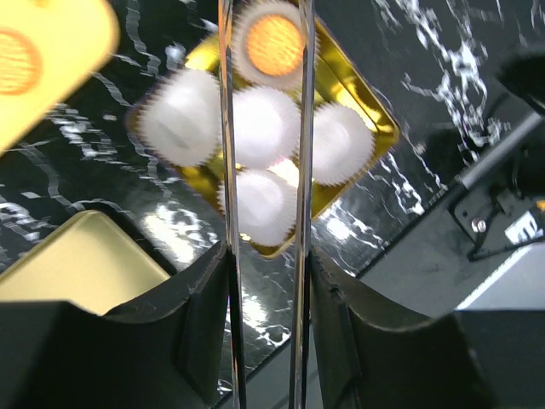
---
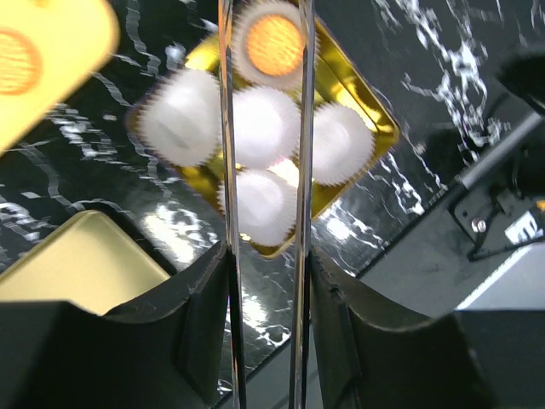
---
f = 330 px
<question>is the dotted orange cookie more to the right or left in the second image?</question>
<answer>left</answer>
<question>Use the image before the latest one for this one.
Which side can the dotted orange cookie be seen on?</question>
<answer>left</answer>
